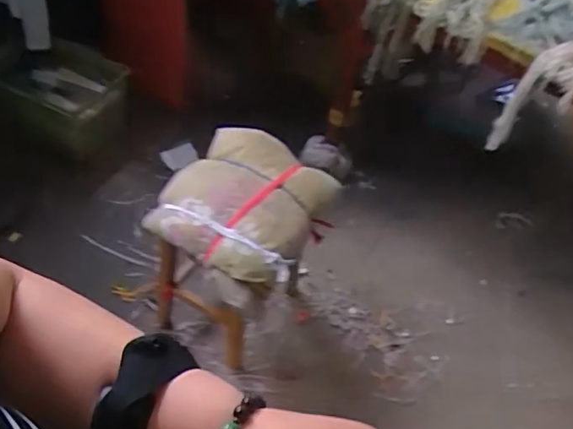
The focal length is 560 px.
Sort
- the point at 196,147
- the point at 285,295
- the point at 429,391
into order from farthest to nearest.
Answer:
the point at 196,147, the point at 285,295, the point at 429,391

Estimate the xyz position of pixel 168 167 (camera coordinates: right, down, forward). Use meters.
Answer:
(-0.457, -0.178, 2.183)

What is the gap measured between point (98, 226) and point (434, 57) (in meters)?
1.616

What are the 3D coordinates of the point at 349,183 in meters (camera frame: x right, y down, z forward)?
(0.232, -0.111, 2.129)

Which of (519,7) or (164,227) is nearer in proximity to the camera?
(164,227)

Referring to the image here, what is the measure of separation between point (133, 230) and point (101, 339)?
62.86 inches

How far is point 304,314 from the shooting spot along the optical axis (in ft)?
5.662

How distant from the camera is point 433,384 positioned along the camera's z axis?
5.274ft

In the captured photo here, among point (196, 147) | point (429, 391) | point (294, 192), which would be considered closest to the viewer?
point (294, 192)

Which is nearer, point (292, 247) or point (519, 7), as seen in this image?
point (292, 247)

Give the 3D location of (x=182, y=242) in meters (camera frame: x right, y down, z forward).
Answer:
(-0.232, 0.064, 1.250)

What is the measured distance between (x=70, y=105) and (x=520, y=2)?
1586mm

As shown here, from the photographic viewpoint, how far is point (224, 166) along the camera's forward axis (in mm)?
1424

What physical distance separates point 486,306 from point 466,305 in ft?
0.210

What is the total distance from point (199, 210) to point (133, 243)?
2.188 ft

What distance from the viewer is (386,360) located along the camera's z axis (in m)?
1.624

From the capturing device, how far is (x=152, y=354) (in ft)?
1.131

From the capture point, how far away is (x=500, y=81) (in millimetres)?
2506

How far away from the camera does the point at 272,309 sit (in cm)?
172.4

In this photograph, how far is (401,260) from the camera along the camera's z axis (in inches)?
81.75

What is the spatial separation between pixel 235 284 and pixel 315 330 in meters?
0.564

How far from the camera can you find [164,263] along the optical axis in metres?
1.792

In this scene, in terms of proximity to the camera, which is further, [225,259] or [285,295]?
[285,295]
